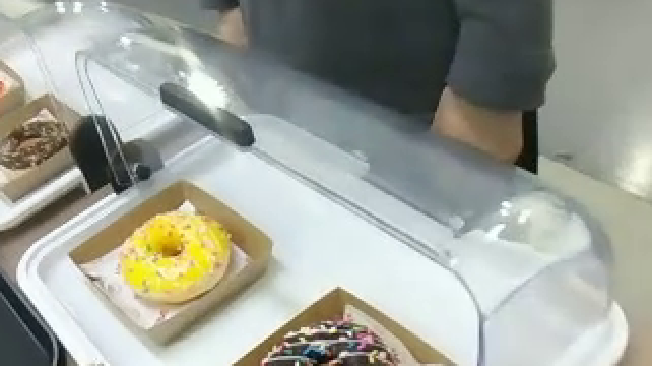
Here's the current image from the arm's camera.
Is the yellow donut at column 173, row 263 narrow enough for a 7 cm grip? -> Nope
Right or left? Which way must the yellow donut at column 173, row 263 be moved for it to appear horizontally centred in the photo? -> Right
